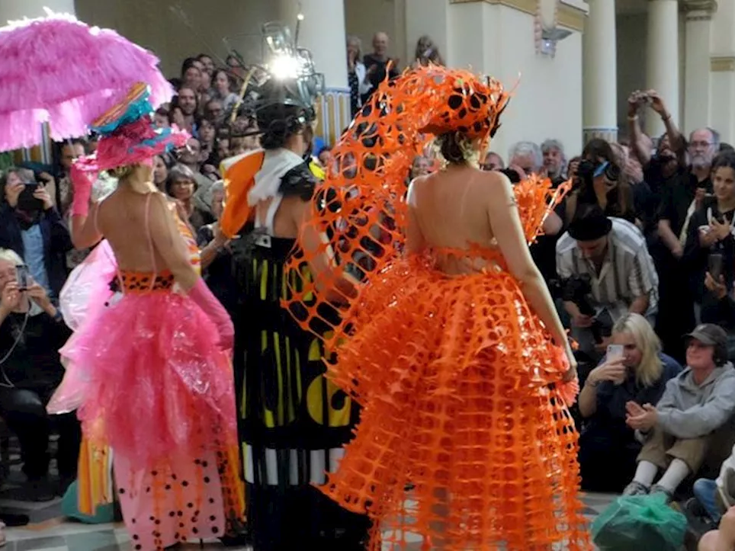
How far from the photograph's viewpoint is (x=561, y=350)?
294 cm

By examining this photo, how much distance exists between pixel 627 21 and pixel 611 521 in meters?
19.3

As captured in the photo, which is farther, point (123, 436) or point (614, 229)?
point (614, 229)

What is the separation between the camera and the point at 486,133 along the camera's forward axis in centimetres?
294

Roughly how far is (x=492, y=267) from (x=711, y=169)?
311 centimetres

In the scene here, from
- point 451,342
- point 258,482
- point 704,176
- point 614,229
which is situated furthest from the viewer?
point 704,176

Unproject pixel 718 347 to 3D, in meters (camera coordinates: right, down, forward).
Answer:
(1.59, 0.33, 4.29)

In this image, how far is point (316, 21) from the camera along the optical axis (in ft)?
23.4

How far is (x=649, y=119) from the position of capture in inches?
628

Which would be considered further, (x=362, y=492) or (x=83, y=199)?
(x=83, y=199)

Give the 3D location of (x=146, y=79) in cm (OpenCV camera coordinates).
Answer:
(-82, -73, 349)

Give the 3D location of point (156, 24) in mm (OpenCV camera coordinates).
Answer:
(-2300, -2745, 10286)

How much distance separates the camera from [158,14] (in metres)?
10.3

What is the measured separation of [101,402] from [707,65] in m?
17.1

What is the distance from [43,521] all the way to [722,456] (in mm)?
3180

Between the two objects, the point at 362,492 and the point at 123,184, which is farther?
the point at 123,184

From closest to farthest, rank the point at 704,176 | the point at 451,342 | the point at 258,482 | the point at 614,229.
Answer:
the point at 451,342
the point at 258,482
the point at 614,229
the point at 704,176

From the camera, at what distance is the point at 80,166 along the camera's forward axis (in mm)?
3686

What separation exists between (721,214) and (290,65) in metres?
2.96

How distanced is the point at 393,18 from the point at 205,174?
661cm

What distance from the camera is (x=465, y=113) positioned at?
287cm

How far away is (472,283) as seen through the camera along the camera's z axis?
292 cm

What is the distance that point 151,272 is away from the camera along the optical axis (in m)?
3.57
